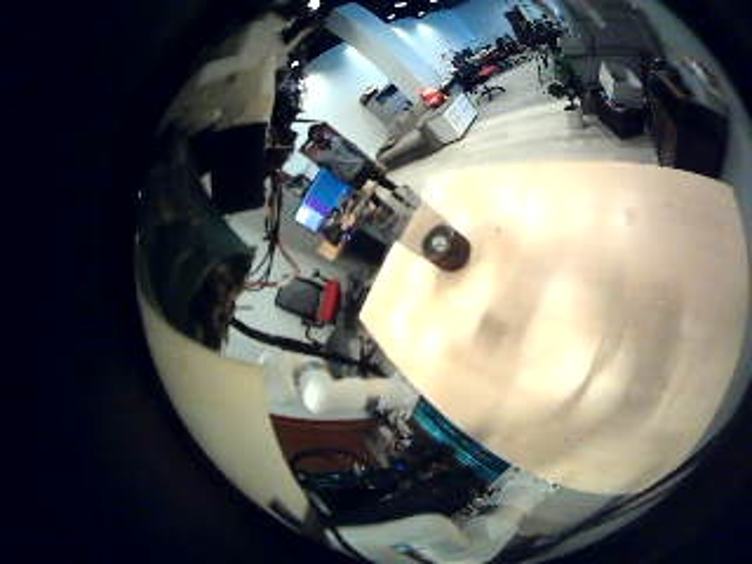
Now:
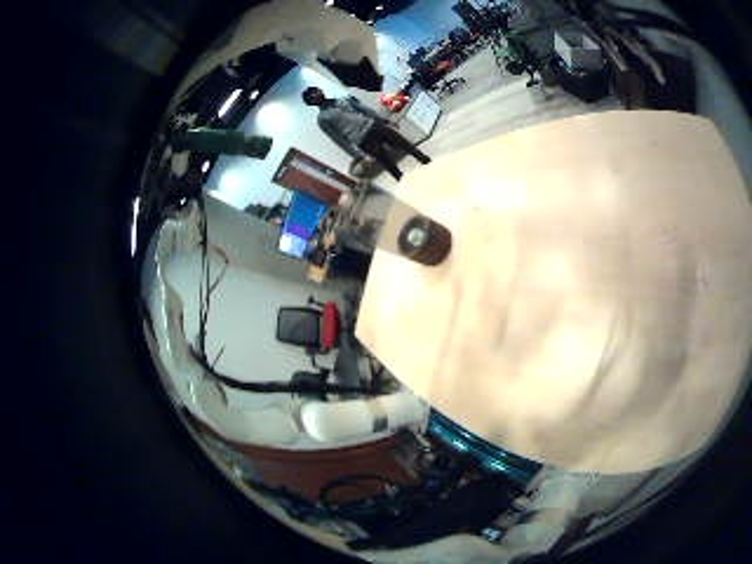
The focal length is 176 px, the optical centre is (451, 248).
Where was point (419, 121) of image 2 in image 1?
[454, 121]
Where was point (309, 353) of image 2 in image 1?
[304, 324]
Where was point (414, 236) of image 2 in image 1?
[438, 242]
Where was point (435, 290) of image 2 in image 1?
[447, 294]
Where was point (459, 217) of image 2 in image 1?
[480, 232]
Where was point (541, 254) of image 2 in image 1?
[548, 283]
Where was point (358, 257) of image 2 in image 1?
[371, 243]
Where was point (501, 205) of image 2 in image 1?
[522, 230]
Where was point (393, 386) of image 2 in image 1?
[380, 370]
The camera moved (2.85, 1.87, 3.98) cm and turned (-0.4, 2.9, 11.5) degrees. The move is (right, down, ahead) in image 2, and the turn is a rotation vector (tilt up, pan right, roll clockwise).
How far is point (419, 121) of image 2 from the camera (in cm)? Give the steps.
In image 1: (454, 121)
Lens distortion: too large to triangulate
Depth ≈ 228.8 cm
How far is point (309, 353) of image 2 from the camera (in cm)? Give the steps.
In image 1: (304, 324)
Lens distortion: too large to triangulate
Depth ≈ 143.6 cm
